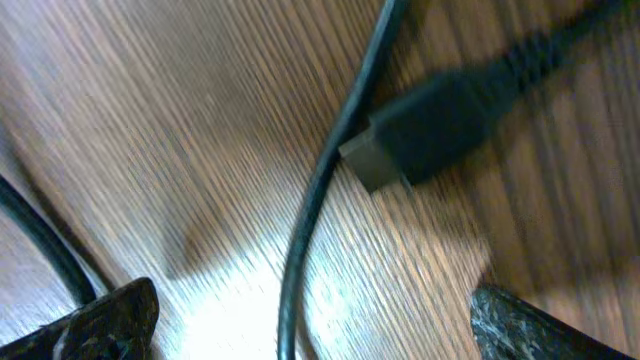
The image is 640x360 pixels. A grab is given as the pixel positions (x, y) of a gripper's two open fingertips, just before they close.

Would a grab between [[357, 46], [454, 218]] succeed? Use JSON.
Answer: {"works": true}

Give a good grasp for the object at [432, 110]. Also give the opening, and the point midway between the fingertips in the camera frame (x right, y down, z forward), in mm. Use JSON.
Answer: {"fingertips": [[368, 60], [462, 196]], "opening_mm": 44, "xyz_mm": [26, -12, 83]}

